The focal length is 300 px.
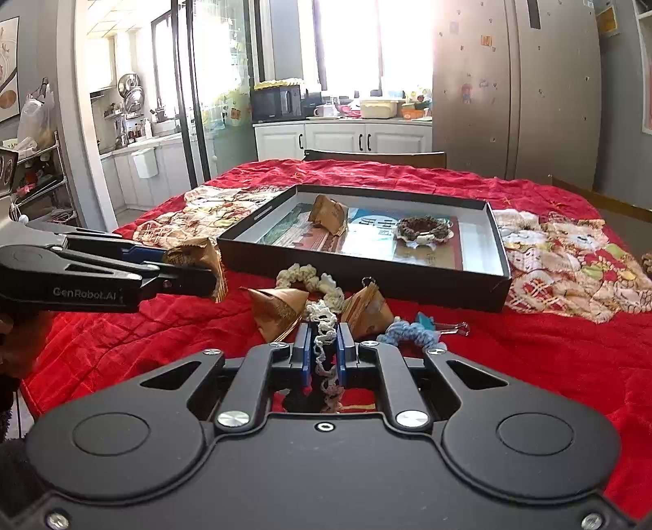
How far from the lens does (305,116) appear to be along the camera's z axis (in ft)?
6.685

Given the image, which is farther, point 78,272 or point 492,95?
point 492,95

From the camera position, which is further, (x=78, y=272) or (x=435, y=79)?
(x=435, y=79)

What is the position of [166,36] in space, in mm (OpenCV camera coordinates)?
(-1957, -2784, 2542)

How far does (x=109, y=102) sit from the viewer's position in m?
2.878

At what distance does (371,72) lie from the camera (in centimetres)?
202.6

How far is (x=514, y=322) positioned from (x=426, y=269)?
102mm

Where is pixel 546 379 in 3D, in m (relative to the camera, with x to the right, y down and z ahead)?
(0.175, 0.093, 0.183)

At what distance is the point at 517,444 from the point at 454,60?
1.576m

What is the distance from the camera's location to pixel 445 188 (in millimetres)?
580

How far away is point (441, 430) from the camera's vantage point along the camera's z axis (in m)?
0.053

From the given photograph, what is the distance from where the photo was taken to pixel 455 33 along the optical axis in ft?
3.381

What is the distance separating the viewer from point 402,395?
0.214ft

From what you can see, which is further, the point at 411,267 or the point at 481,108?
the point at 481,108

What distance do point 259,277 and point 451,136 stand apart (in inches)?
53.75

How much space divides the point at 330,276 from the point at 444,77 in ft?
4.558

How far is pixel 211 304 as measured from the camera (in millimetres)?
304

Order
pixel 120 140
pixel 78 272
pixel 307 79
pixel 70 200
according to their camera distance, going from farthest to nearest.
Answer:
pixel 120 140 > pixel 307 79 > pixel 70 200 > pixel 78 272

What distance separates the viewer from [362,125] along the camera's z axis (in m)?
1.836

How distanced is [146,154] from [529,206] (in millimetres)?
3126

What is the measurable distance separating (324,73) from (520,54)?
1.664 metres

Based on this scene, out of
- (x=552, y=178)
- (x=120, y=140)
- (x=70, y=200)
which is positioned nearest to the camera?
(x=552, y=178)

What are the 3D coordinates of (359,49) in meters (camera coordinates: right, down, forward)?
(0.268, -1.706, 1.971)
